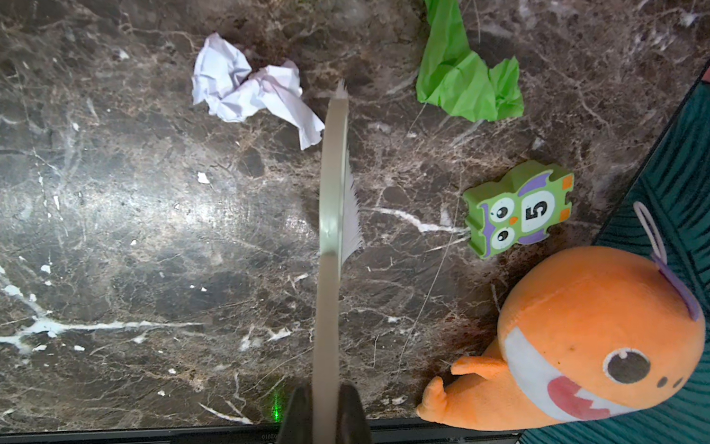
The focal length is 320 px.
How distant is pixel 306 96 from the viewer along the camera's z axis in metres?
0.179

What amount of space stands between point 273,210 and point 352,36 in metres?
0.105

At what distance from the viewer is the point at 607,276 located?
0.221 meters

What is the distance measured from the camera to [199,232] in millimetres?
197

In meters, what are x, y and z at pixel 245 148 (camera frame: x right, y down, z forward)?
(-0.065, -0.040, 0.182)

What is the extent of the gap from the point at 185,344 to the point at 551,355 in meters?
0.262

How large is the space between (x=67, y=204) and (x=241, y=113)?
0.117m

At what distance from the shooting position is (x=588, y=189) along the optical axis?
0.266 metres

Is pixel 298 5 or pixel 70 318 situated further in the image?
pixel 70 318

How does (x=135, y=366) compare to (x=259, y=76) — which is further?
(x=135, y=366)

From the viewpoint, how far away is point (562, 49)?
0.208 metres

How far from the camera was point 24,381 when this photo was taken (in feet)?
0.692

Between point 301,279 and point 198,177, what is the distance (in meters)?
0.100

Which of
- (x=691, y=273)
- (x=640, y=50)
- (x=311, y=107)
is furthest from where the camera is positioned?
(x=691, y=273)

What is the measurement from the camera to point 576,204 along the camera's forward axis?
270 millimetres

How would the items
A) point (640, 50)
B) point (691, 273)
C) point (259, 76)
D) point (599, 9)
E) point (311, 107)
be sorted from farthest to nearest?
point (691, 273), point (640, 50), point (599, 9), point (311, 107), point (259, 76)

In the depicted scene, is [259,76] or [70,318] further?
[70,318]

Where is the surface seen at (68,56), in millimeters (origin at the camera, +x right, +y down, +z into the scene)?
(-138, -75, 140)

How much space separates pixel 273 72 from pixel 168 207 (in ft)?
0.332

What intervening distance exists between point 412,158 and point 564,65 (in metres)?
0.105

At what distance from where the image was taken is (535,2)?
0.626 ft

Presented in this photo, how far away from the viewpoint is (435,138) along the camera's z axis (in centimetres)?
21.2

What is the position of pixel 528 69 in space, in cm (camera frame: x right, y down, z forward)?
(10.4, -8.7, 20.8)
